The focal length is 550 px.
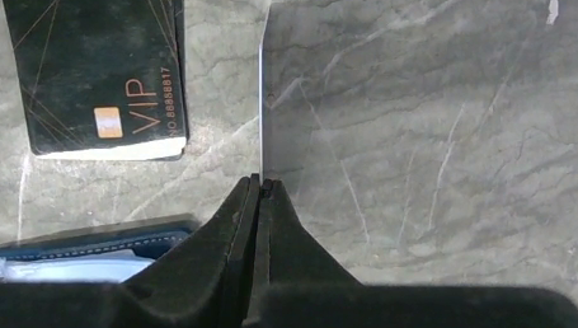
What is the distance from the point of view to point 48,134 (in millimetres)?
191

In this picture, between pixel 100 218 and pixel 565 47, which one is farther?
pixel 100 218

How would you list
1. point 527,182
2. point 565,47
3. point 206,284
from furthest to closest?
1. point 527,182
2. point 565,47
3. point 206,284

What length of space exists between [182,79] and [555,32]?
0.123 metres

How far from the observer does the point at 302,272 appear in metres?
0.085

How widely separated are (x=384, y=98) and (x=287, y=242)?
100mm

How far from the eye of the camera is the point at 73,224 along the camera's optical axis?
0.684 ft

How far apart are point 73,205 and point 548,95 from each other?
17.3 centimetres

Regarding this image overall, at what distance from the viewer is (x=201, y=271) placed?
85 mm

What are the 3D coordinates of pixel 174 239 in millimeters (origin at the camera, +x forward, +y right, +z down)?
(204, -42, 27)

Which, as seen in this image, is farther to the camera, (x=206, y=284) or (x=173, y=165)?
(x=173, y=165)

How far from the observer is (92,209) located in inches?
8.09

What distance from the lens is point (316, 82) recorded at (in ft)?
0.602

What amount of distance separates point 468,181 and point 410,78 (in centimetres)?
4.5

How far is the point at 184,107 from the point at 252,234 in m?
0.095

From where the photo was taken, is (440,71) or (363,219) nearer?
(440,71)

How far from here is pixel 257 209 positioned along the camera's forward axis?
4.67 inches

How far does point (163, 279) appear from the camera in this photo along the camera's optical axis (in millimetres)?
81

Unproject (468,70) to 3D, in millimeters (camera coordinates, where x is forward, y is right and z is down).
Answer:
(181, 59, -31)

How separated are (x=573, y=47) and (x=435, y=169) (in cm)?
6.0

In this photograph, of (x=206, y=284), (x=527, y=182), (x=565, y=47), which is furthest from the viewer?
(x=527, y=182)

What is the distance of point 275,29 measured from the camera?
0.577ft

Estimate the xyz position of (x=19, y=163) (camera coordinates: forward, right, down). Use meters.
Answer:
(0.197, -0.097, 0.000)
